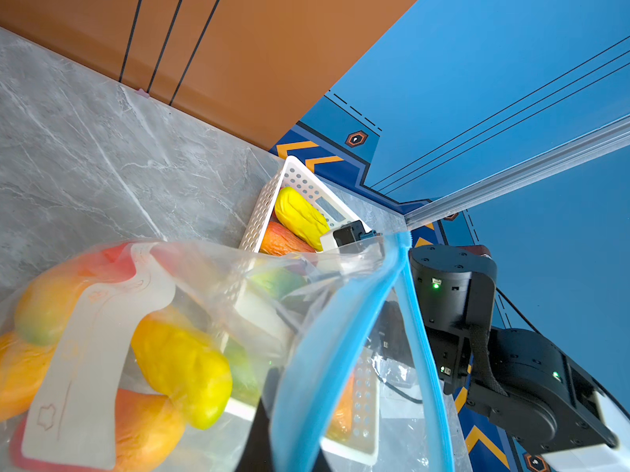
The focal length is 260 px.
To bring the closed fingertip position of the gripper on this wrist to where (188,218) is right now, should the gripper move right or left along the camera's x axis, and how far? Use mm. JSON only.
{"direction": "left", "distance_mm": 166}

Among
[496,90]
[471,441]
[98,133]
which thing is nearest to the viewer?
[98,133]

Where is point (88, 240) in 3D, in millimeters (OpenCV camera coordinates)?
(-246, 5, 259)

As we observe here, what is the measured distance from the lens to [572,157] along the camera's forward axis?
0.694 meters

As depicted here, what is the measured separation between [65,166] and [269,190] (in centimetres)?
25.2

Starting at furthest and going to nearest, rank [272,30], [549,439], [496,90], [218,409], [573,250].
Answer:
[573,250] > [496,90] > [272,30] > [549,439] > [218,409]

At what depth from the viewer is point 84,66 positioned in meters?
0.332

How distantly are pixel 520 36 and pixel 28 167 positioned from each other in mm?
664

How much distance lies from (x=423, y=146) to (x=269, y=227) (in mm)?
427

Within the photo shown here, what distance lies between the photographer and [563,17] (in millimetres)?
414

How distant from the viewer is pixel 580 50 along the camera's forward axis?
18.54 inches

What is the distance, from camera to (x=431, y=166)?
0.704 metres

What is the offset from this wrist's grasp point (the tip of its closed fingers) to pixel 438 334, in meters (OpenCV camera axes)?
(0.129, 0.041, 0.178)

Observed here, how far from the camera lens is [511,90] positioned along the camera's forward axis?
0.522 meters

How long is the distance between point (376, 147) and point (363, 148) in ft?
0.096

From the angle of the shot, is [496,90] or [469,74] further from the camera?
[496,90]

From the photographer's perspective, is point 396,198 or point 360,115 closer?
point 360,115

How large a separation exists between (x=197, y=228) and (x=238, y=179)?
12.3 cm

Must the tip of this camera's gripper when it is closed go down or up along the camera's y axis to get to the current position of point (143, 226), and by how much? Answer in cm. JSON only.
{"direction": "up", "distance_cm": 6.0}

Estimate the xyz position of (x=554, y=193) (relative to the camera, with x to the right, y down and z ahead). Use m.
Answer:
(0.582, -0.099, 0.725)

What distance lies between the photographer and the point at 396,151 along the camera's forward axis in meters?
0.630

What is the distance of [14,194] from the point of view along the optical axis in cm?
22.6

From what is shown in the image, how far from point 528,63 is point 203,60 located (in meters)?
0.520

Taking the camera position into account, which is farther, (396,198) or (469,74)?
(396,198)

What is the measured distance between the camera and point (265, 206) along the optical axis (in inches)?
15.16

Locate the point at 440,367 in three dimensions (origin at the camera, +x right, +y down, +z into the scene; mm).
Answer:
(118, 118, 272)

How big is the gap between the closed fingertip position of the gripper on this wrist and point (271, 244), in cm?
29.3
